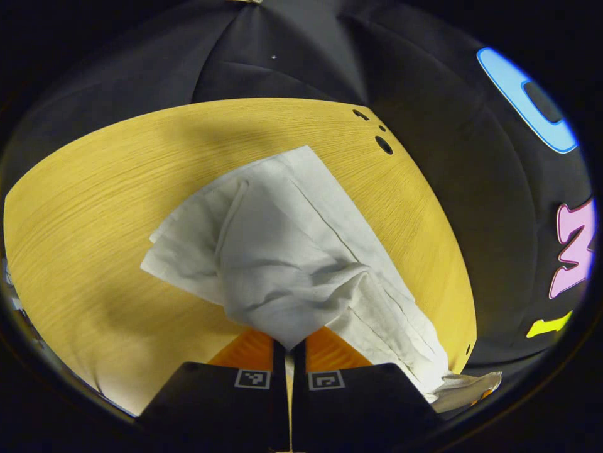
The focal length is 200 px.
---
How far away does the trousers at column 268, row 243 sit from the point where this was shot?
0.142 m
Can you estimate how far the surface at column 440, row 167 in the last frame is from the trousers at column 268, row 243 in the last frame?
0.445 m
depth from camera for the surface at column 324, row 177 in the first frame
0.202 m
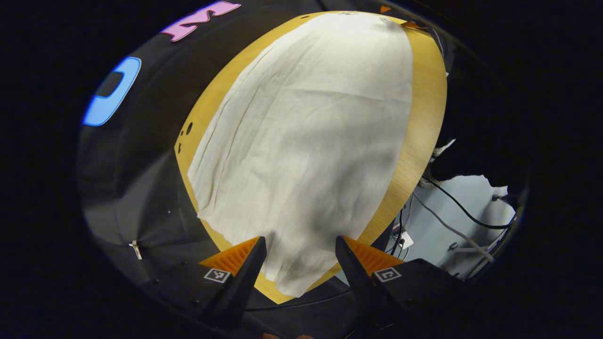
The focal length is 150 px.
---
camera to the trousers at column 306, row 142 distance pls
0.183 m
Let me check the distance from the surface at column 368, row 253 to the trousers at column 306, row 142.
0.154 m
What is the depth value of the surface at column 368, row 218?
0.144 m
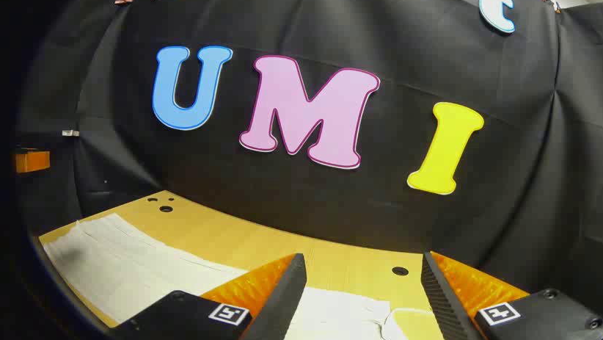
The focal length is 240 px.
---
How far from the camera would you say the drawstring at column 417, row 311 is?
0.416 m
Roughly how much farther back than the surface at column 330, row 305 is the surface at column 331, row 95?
0.123 m
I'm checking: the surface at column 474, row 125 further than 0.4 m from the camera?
Yes
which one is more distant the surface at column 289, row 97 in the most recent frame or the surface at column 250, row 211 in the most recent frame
The surface at column 250, row 211 in the most recent frame
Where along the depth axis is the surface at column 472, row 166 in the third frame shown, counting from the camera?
0.585 m
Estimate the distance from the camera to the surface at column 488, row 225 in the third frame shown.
0.637 m
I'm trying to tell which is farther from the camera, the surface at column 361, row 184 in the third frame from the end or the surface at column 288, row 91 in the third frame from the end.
The surface at column 288, row 91 in the third frame from the end
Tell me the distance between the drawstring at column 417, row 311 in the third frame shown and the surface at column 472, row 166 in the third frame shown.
0.513 m
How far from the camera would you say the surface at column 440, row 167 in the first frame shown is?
0.364 m
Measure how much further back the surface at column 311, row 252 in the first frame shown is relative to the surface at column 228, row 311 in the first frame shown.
0.047 m
